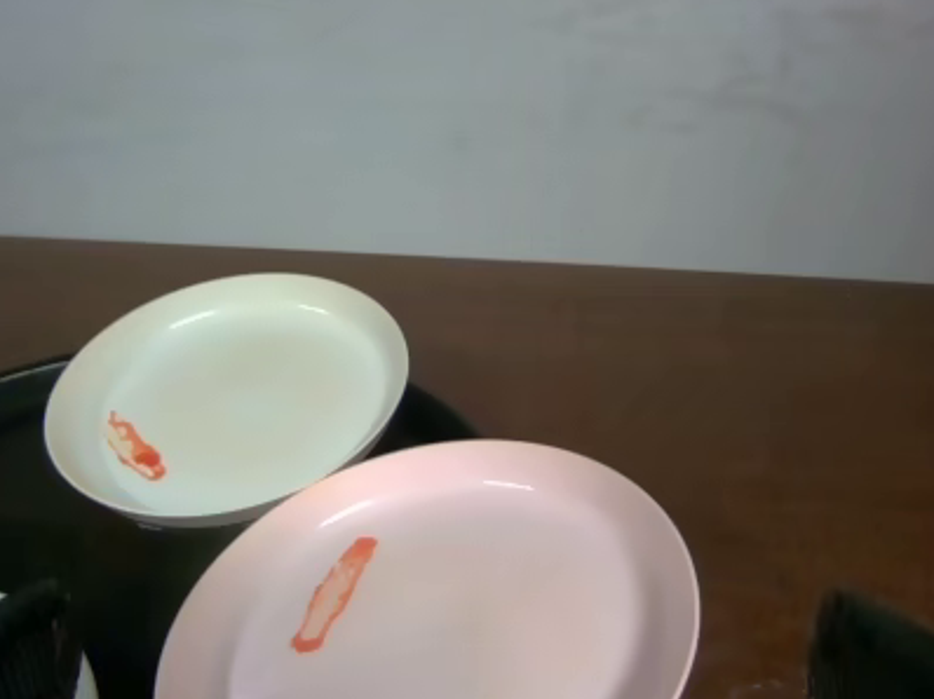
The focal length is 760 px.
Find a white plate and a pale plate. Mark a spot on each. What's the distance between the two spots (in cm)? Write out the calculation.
White plate: pixel (484, 648), depth ≈ 26.9 cm
Pale plate: pixel (245, 374), depth ≈ 43.6 cm
Difference across the image ≈ 15.6 cm
Depth difference = 43.6 - 26.9 = 16.7 cm
Distance = sqrt(difference across the image^2 + depth difference^2) = sqrt(15.6^2 + 16.7^2) = 22.9 cm
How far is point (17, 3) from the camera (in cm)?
58.0
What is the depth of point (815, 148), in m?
0.545
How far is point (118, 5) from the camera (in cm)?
57.0
